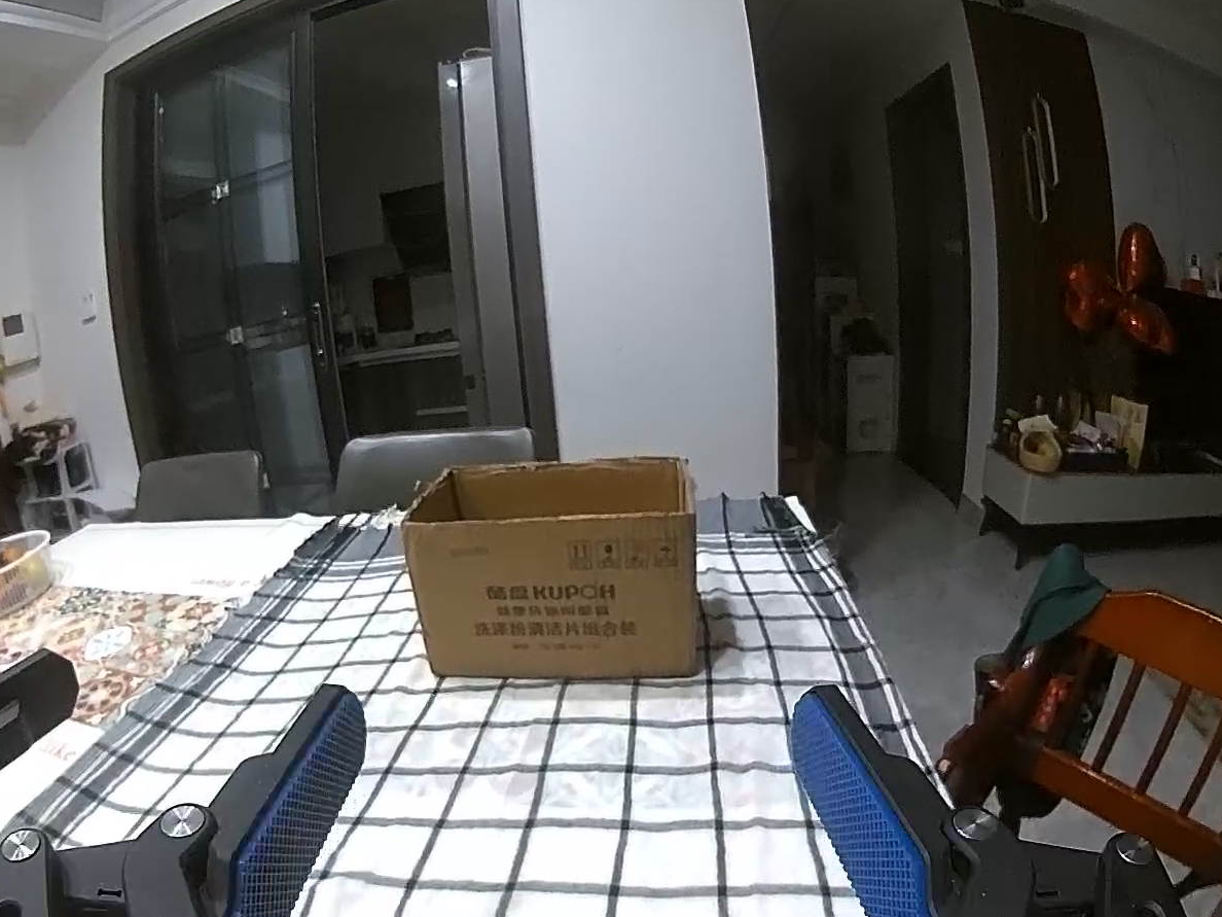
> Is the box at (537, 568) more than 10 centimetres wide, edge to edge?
Yes.
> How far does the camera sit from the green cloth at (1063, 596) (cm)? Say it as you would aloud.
Forty-five centimetres.
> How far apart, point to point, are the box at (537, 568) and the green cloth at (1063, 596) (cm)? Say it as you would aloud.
Forty-eight centimetres.
